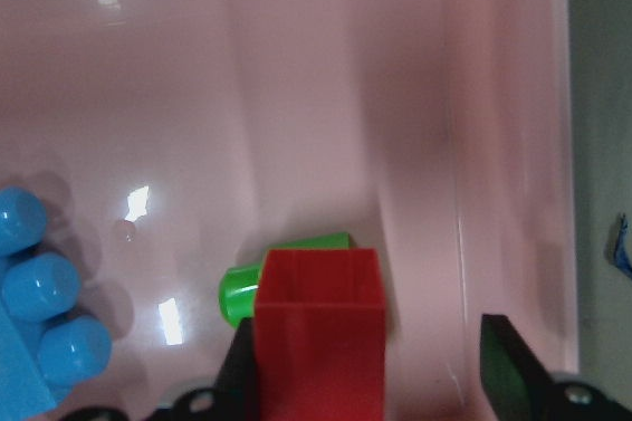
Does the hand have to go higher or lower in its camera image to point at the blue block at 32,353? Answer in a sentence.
Seen from the hand camera, aiming at the blue block at 32,353 calls for a shift down.
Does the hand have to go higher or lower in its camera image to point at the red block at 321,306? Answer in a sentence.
Seen from the hand camera, aiming at the red block at 321,306 calls for a shift up.
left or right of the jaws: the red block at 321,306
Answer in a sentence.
The lateral correction needed for the red block at 321,306 is to the left.
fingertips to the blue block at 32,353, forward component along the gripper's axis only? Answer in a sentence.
Along where the gripper points, the separation between its tips and the blue block at 32,353 is 55 millimeters.
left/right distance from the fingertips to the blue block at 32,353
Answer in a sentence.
The lateral move that lines the hand up with the blue block at 32,353 is 140 millimeters left.
